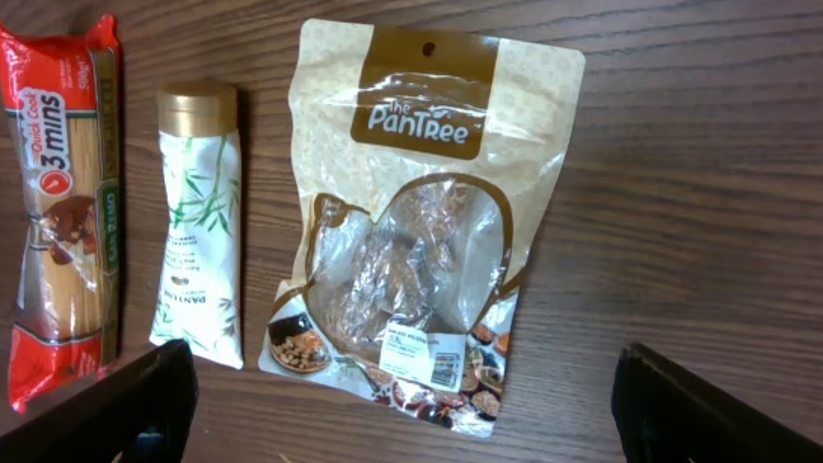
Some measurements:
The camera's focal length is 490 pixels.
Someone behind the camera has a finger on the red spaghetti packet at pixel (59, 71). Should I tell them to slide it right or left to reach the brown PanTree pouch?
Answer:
Right.
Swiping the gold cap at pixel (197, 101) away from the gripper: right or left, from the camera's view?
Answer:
Left.
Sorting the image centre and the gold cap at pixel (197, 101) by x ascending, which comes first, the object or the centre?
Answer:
The object.
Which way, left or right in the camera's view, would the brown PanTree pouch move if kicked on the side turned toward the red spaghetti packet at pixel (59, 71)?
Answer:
Right.
